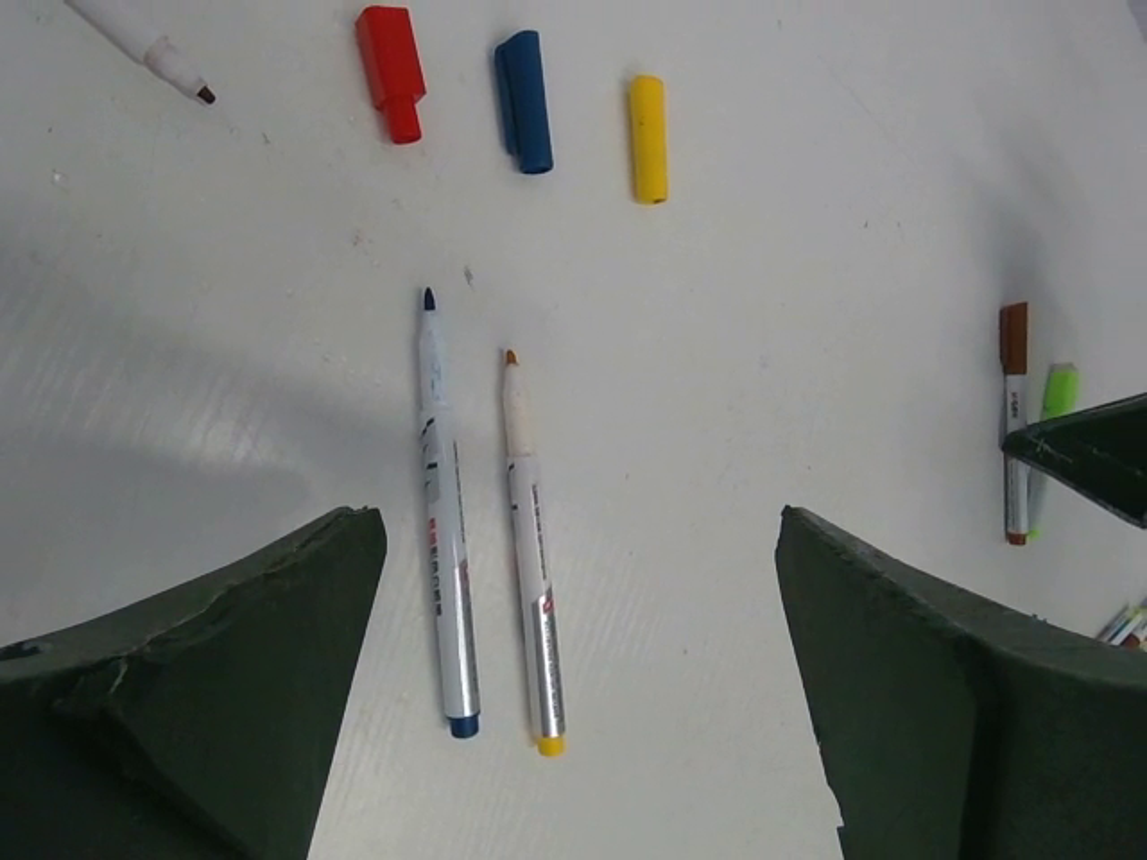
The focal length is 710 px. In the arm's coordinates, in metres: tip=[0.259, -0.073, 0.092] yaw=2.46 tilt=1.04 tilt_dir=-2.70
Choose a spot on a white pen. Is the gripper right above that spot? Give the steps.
White pen: at (439, 448)
Where the gripper would land: (435, 500)
Offset right in the image: about 0.002 m
Offset up in the image: about 0.015 m
Image right, in the arm's axes = (cos(yaw), sin(yaw)) = (cos(2.46), sin(2.46)) = (-0.777, 0.630)
Image up, in the arm's axes = (-sin(yaw), cos(yaw)) = (-0.630, -0.777)
Move = offset right * image right + offset up * image up = 0.002 * (-0.777, 0.630) + 0.015 * (-0.630, -0.777) = (-0.011, -0.010) m
Target = tip + move = (0.259, -0.073) + (-0.011, -0.010) = (0.248, -0.083) m
Length of the move = sqrt((-0.011)^2 + (-0.010)^2) = 0.015 m
Lined up (within 0.02 m)? 0.015 < 0.02, so yes
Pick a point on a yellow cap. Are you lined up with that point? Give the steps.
Yellow cap: at (647, 90)
Where the gripper would land: (435, 500)
Offset right in the image: about 0.073 m
Offset up in the image: about 0.140 m
Image right, in the arm's axes = (cos(yaw), sin(yaw)) = (cos(2.46), sin(2.46)) = (-0.777, 0.630)
Image up, in the arm's axes = (-sin(yaw), cos(yaw)) = (-0.630, -0.777)
Move = offset right * image right + offset up * image up = 0.073 * (-0.777, 0.630) + 0.140 * (-0.630, -0.777) = (-0.145, -0.063) m
Target = tip + move = (0.259, -0.073) + (-0.145, -0.063) = (0.114, -0.136) m
Length of the move = sqrt((-0.145)^2 + (-0.063)^2) = 0.158 m
Lined up (within 0.02 m)? 0.158 >= 0.02, so no
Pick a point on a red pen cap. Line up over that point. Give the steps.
Red pen cap: at (384, 27)
Where the gripper would land: (435, 500)
Offset right in the image: about -0.021 m
Offset up in the image: about 0.129 m
Image right, in the arm's axes = (cos(yaw), sin(yaw)) = (cos(2.46), sin(2.46)) = (-0.777, 0.630)
Image up, in the arm's axes = (-sin(yaw), cos(yaw)) = (-0.630, -0.777)
Move = offset right * image right + offset up * image up = -0.021 * (-0.777, 0.630) + 0.129 * (-0.630, -0.777) = (-0.065, -0.113) m
Target = tip + move = (0.259, -0.073) + (-0.065, -0.113) = (0.194, -0.186) m
Length of the move = sqrt((-0.065)^2 + (-0.113)^2) = 0.130 m
Lined up already (within 0.02 m)? 0.130 >= 0.02, so no
